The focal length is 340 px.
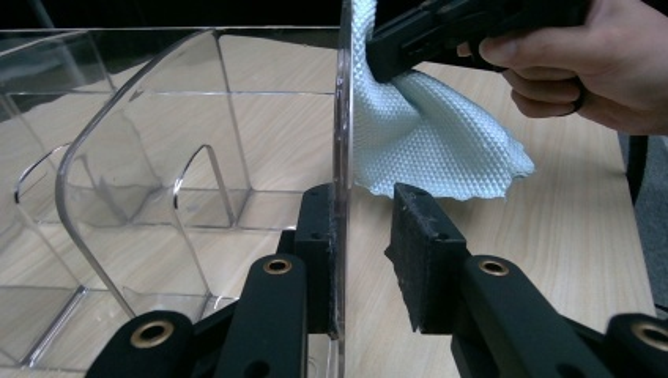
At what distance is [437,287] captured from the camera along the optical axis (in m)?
0.078

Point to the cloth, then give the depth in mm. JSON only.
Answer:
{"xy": [426, 142], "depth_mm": 213}

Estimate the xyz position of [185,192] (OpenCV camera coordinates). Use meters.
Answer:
(-0.122, 0.003, 0.278)

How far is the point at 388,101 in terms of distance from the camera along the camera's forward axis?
19.9cm

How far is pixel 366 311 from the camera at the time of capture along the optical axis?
0.194m

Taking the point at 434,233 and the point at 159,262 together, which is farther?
the point at 159,262

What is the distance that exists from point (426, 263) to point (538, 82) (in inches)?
7.81

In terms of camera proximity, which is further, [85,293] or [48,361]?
[85,293]

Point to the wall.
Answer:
(341, 158)

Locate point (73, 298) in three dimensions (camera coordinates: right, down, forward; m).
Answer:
(-0.159, 0.066, 0.206)

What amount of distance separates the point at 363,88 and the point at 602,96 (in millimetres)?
149

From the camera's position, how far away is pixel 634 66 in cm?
18.5

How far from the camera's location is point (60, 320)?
195mm

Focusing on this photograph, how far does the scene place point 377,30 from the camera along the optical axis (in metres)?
0.193

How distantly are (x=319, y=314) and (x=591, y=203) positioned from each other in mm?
260

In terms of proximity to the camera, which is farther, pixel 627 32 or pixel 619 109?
pixel 619 109

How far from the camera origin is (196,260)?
22.6cm

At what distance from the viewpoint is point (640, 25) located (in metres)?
0.179

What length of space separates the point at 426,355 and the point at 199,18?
149.6 centimetres
